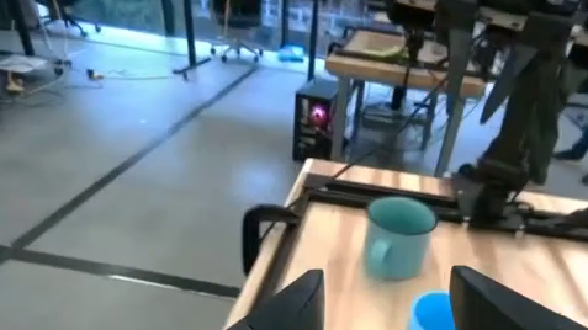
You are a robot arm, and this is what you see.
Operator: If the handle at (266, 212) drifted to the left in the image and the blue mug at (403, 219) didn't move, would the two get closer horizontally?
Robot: no
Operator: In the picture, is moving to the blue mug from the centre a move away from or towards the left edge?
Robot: away from
